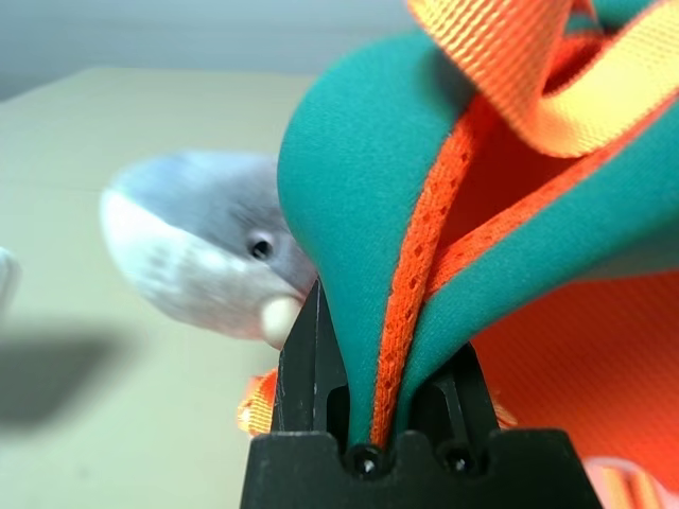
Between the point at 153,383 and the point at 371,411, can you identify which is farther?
the point at 153,383

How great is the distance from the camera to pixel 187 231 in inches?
4.30

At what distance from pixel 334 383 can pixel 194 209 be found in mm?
62

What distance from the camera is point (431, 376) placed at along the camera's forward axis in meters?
0.077

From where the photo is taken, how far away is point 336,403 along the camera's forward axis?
76 mm

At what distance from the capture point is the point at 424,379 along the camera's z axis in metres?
0.075

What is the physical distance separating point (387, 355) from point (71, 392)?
29.6 centimetres

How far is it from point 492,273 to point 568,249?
0.011 meters

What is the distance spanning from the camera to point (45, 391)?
0.933 feet

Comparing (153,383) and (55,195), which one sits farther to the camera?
(55,195)

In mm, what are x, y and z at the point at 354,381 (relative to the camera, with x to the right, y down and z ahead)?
(4, 23, 74)

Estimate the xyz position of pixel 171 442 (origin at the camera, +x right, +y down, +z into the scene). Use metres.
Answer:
(-0.099, 0.117, 0.255)

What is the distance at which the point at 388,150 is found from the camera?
6.6cm

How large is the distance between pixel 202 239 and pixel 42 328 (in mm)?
304

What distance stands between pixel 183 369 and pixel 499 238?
284 mm

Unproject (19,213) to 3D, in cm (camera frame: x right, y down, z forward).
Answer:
(-35.7, -4.4, 47.2)

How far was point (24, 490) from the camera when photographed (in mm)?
233

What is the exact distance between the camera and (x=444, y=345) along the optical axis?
7.0cm

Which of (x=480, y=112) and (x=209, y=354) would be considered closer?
(x=480, y=112)

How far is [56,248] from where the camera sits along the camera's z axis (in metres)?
0.418

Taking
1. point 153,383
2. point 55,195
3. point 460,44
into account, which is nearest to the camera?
point 460,44

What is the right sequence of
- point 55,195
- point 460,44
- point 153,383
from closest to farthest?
point 460,44 → point 153,383 → point 55,195
